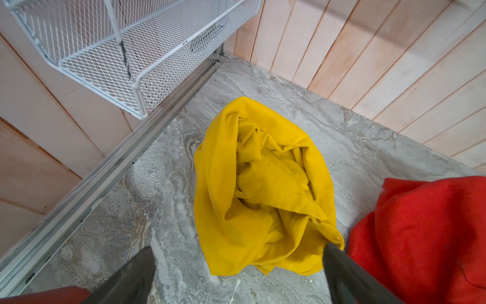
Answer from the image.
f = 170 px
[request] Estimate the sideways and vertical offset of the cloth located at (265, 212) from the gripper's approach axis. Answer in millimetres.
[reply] Right by 38mm and down by 76mm
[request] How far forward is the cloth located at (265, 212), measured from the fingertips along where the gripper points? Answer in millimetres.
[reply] 108mm
